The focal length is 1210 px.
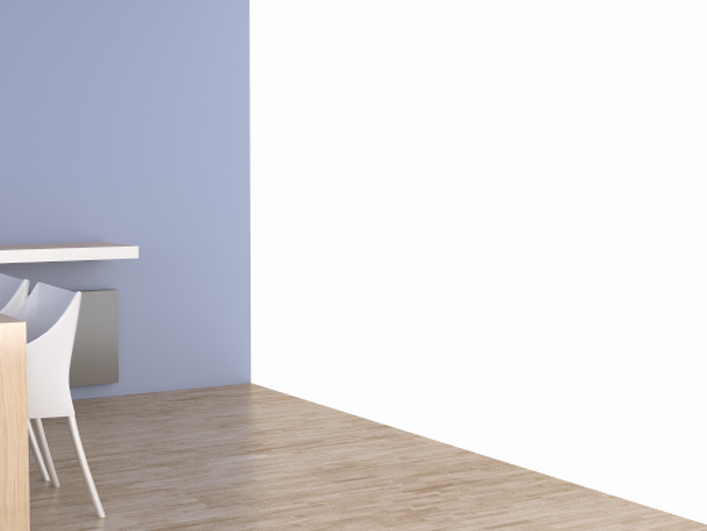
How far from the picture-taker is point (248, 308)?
22.7ft

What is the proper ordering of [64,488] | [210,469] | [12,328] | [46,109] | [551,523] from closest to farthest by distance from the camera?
[12,328] < [551,523] < [64,488] < [210,469] < [46,109]

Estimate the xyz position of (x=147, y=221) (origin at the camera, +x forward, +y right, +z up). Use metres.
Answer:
(6.54, -1.13, 0.24)

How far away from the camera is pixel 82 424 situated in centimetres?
573

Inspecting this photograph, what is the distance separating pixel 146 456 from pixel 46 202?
70.1 inches

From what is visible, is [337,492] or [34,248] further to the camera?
[34,248]

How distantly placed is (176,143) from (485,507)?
308 centimetres

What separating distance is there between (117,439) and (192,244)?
159 centimetres

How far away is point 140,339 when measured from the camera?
21.5ft

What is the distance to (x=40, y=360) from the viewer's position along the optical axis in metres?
4.02

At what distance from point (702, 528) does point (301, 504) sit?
1.37 m

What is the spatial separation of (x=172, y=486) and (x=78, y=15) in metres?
2.83

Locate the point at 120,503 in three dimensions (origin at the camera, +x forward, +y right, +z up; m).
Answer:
(4.34, -0.85, -0.87)

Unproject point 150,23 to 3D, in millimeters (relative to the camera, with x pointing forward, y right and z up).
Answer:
(6482, -1098, 1308)

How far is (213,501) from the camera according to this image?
14.4ft

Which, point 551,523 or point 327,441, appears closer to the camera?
point 551,523

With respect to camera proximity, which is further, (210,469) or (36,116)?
(36,116)

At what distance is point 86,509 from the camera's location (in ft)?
13.9

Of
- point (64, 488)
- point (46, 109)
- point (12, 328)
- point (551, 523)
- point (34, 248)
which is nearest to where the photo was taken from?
point (12, 328)

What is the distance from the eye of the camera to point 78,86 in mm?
6282

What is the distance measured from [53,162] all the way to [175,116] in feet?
2.44

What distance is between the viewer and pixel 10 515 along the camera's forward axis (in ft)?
12.6

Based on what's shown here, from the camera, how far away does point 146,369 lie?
6592 millimetres
